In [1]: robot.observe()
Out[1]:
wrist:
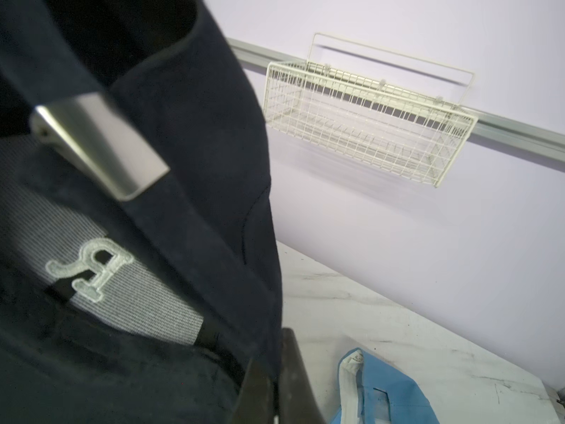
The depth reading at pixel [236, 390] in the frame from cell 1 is 10.9cm.
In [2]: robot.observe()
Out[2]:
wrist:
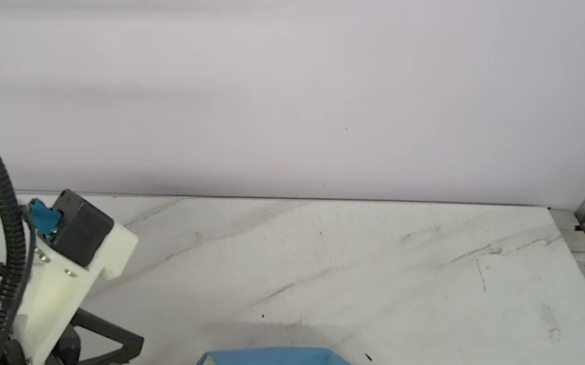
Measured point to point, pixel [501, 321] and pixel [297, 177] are 24.3cm apart.
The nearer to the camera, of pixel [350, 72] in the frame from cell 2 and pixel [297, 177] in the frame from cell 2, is pixel [350, 72] in the frame from cell 2.
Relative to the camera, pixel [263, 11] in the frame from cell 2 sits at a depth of 42.1cm.
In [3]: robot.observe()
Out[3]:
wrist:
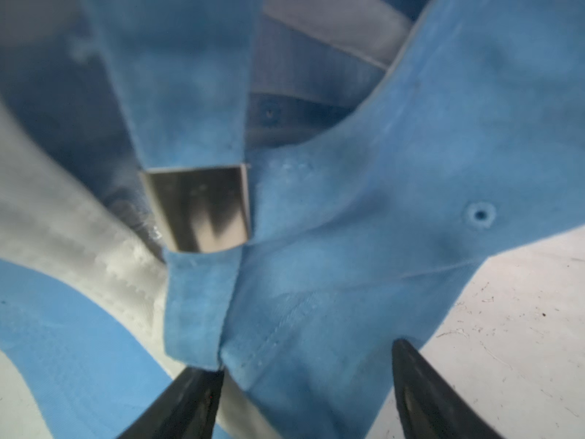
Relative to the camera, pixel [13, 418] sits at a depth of 14.0cm.
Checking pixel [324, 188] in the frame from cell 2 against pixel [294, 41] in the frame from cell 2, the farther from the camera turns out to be pixel [324, 188] in the frame from cell 2.
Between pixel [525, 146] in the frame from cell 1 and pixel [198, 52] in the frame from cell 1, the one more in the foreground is pixel [198, 52] in the frame from cell 1.
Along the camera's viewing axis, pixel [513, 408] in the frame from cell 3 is 16.3cm out.
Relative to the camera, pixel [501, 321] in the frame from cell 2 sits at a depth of 47.7cm.
